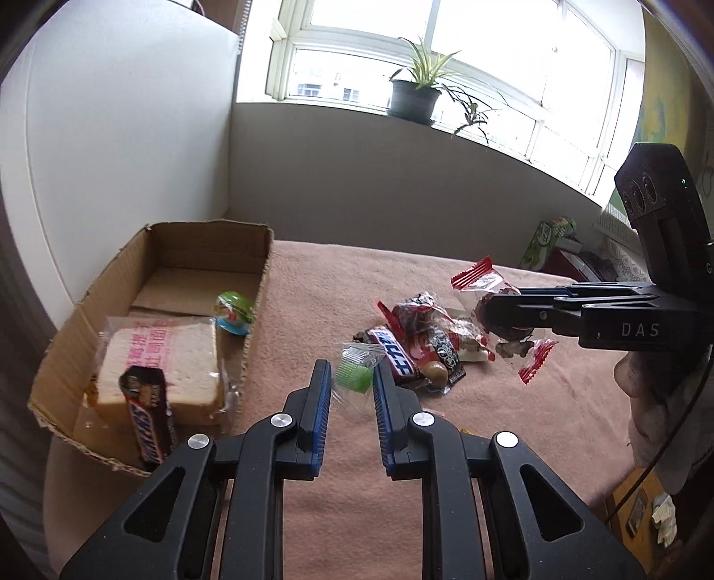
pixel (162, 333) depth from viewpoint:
17.2cm.
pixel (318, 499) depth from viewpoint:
14.4cm.
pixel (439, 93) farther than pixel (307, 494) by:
44.5cm.
